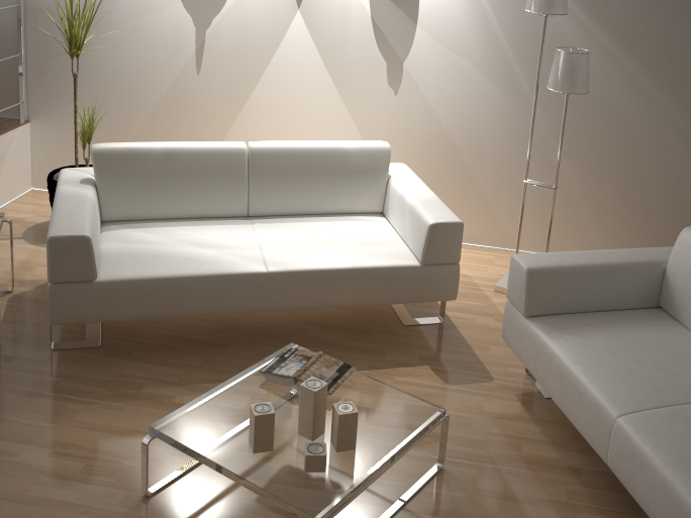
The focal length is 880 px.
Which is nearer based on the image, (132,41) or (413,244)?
(413,244)

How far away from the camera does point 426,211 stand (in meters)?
4.06

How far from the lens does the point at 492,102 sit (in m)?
4.89

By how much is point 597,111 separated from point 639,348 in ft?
6.09

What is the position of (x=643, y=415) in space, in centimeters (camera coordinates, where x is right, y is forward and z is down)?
(97, 297, 51)

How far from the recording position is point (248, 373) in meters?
3.34

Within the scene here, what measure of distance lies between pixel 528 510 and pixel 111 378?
5.63 feet

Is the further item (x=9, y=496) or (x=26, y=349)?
(x=26, y=349)

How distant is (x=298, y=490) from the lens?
276 cm

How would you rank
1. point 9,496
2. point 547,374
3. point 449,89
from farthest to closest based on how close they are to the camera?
point 449,89
point 547,374
point 9,496

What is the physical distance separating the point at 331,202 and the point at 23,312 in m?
1.52

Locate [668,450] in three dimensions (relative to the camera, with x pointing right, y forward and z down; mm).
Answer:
(990, 2801, 581)

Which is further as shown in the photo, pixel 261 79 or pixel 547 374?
pixel 261 79

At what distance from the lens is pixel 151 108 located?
17.4ft

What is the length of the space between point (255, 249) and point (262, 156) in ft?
1.83

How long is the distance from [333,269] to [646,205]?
2.05 m

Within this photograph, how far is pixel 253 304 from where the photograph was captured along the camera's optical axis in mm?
3873

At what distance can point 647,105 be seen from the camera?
4.73m

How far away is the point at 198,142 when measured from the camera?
4.27m

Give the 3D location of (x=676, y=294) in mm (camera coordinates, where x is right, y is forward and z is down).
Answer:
(1336, 3595, 141)

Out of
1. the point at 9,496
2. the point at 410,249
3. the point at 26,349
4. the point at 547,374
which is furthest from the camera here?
the point at 410,249

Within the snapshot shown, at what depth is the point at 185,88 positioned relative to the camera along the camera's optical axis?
5208mm

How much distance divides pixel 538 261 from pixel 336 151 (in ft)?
4.18
